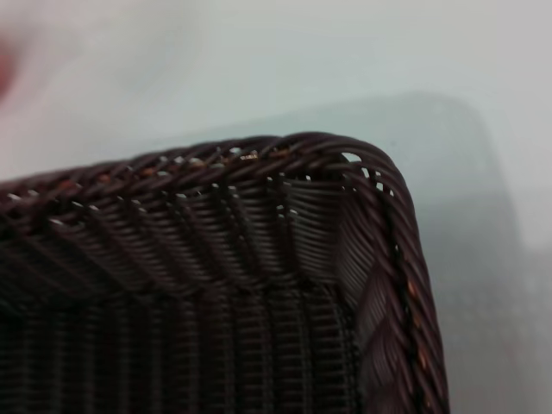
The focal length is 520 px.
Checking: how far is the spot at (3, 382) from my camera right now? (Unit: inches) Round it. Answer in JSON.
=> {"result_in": 14}
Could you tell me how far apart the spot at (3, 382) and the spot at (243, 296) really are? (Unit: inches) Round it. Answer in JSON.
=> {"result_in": 7}
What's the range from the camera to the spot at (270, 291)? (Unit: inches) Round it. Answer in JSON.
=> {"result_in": 13}
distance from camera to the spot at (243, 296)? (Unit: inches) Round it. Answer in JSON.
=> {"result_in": 13}
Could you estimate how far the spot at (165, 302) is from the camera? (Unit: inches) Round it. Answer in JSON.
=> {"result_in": 13}
